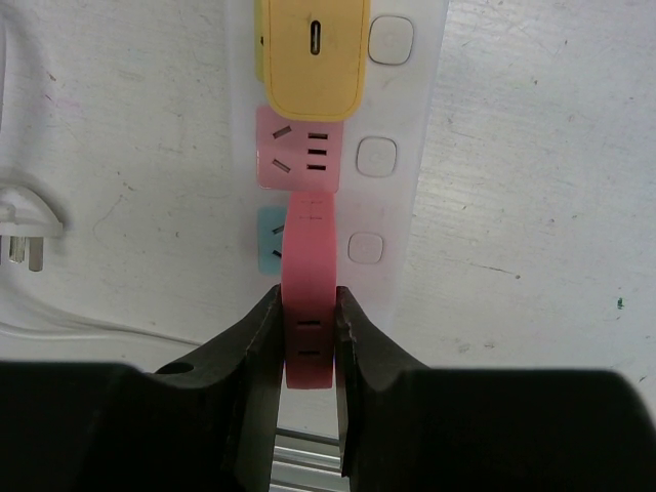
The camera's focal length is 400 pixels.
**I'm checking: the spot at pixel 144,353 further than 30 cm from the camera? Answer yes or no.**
No

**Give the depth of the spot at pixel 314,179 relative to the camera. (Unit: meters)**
0.165 m

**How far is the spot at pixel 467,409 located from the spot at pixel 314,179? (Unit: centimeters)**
14.1 cm

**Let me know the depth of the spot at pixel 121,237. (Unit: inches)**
8.6 in

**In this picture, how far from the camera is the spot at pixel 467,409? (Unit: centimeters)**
3.2 cm

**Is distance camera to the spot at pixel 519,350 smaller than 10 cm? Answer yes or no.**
No

